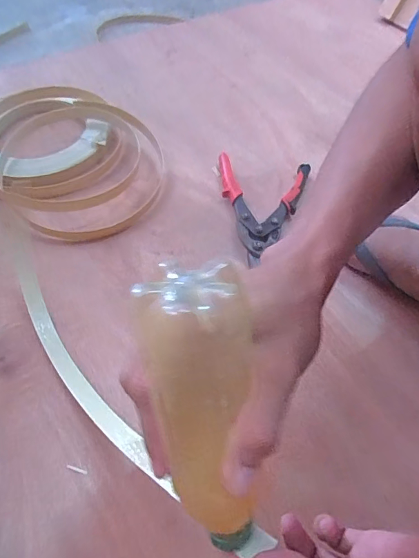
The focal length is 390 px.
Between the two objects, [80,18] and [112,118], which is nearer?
[112,118]

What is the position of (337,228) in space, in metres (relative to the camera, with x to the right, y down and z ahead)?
(0.081, -0.033, 0.256)

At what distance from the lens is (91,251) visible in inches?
20.43

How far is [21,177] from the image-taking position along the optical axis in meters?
0.562

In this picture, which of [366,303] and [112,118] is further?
[112,118]

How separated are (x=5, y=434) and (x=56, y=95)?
538mm

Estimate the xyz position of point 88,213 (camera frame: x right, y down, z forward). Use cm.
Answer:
(-17.3, -9.5, 54.7)

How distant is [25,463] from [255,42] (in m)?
0.921

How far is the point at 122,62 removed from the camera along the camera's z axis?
781 millimetres

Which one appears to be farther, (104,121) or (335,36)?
(335,36)

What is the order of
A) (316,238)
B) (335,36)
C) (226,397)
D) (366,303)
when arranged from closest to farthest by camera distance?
(226,397)
(316,238)
(366,303)
(335,36)

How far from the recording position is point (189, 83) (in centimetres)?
74.9

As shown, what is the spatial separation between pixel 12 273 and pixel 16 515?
0.279 meters

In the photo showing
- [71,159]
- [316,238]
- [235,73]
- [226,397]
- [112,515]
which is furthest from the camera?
[235,73]

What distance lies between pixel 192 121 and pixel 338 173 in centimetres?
46.0

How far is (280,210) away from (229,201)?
7.5cm

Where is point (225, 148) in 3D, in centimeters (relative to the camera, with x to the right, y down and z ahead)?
(2.5, -21.9, 66.0)

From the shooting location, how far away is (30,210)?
0.521 meters

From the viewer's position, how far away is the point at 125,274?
1.648ft

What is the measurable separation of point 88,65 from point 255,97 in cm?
33.6

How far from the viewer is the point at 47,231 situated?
0.522 m

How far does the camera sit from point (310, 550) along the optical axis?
27.4 centimetres

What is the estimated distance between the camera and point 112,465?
0.379 meters
